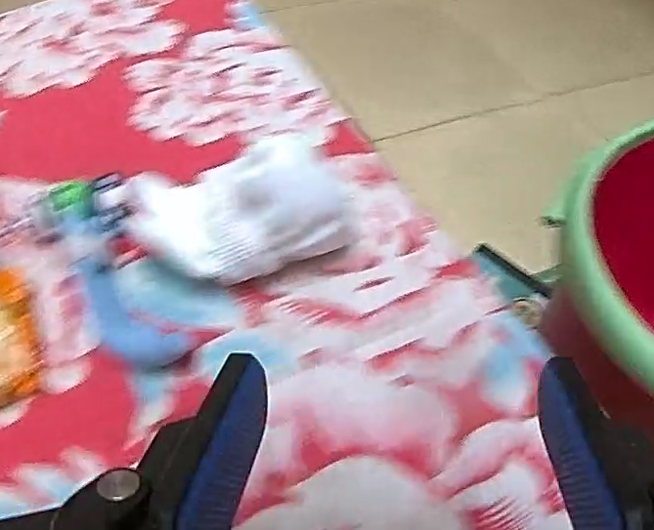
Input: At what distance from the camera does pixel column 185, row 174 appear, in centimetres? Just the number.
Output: 26.7
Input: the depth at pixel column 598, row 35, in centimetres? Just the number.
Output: 145.7
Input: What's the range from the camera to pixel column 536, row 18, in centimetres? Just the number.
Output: 146.4
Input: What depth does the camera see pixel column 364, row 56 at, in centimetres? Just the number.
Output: 126.5
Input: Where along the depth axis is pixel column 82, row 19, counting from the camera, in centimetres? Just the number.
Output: 33.6
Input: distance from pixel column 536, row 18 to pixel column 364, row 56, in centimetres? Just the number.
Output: 56.4
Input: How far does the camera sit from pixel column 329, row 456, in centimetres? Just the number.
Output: 19.6
